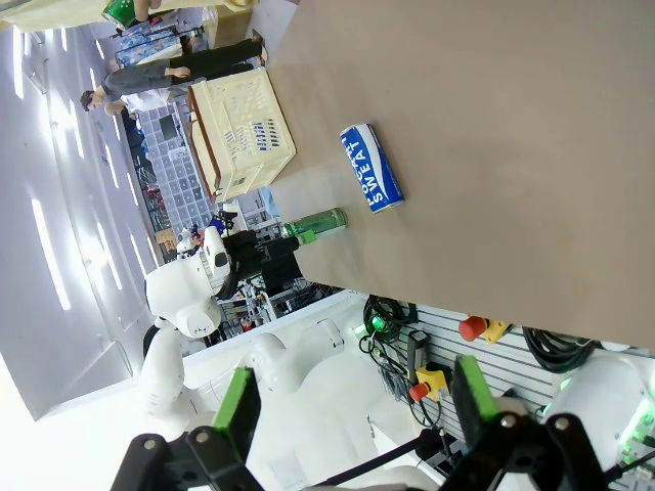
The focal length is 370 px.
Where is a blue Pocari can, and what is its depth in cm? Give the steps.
Location: (360, 142)
Endpoints: (353, 125), (388, 206)
Span in pixels = √((388 − 353)² + (206 − 125)²) = 88 px
True span ≈ 12.7 cm
Depth = focal length × true span / span in pixels = 370 × 12.7 / 88 = 53.4 cm
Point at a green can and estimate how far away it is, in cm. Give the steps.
Location: (321, 224)
Endpoints: (287, 234), (345, 217)
Span in pixels = √((345 − 287)² + (234 − 217)²) = 60 px
True span ≈ 12.3 cm
Depth = focal length × true span / span in pixels = 370 × 12.3 / 60 = 75.8 cm
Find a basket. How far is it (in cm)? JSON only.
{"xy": [242, 143], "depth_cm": 79.4}
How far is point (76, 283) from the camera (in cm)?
251.2
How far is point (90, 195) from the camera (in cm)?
322.6
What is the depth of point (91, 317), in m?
2.59
